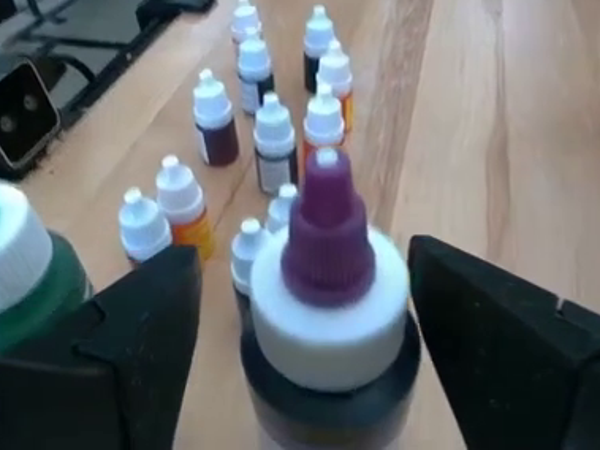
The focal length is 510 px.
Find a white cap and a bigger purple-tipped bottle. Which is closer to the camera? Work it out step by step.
White cap: pixel (144, 225), depth ≈ 17.9 cm
Bigger purple-tipped bottle: pixel (330, 344), depth ≈ 8.5 cm
Compare the depths: 8.5 < 17.9
Closer to the camera: bigger purple-tipped bottle
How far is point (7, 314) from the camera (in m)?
0.10
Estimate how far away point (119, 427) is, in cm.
6.1
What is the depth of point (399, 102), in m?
0.28
